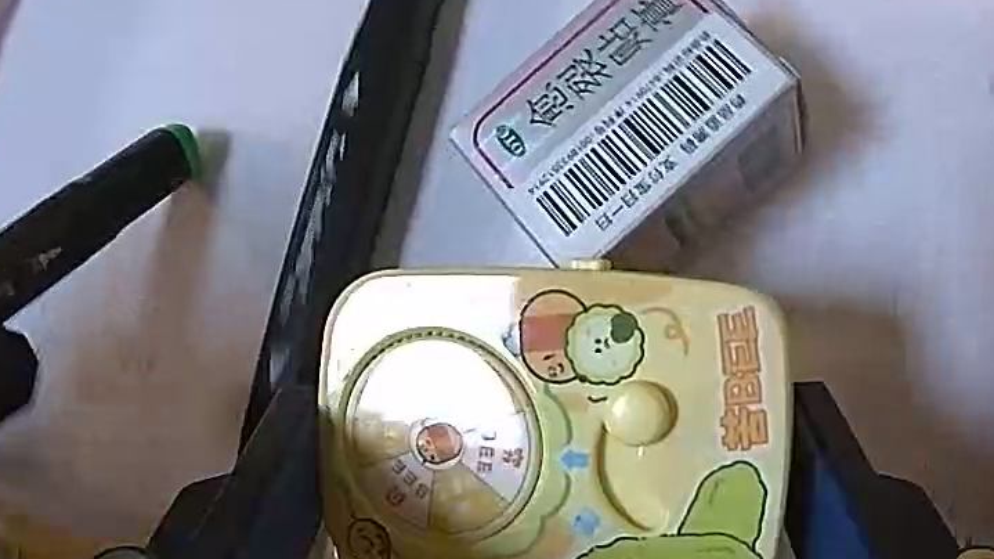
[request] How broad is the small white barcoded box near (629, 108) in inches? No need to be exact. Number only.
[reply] 2
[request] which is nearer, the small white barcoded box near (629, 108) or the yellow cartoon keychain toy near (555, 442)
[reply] yellow cartoon keychain toy
